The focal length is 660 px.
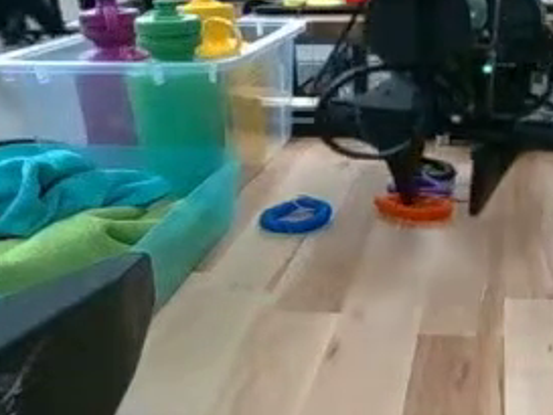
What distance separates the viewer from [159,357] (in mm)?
425

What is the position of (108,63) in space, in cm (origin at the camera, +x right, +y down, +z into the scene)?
(-14.5, -12.6, 58.9)

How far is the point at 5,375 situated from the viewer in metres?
0.07

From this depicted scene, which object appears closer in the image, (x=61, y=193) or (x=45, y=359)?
(x=45, y=359)

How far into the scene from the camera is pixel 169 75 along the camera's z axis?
1.912ft

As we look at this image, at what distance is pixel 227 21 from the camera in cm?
64.3

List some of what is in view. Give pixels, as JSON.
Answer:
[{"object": "blue ring", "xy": [296, 215]}, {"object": "orange ring", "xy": [412, 213]}]

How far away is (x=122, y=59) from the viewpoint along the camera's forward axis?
0.62 metres

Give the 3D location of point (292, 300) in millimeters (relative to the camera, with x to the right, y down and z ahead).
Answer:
(13, 65, 469)

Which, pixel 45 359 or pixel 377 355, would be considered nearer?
pixel 45 359

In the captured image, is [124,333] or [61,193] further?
[61,193]

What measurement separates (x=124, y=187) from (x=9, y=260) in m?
0.13

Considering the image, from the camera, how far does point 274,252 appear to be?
1.769ft

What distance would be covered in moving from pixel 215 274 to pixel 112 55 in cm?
25.0

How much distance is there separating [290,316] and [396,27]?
208mm

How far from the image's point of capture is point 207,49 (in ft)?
2.07

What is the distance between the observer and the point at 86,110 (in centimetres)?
63.6

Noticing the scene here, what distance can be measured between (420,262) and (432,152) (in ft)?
0.75
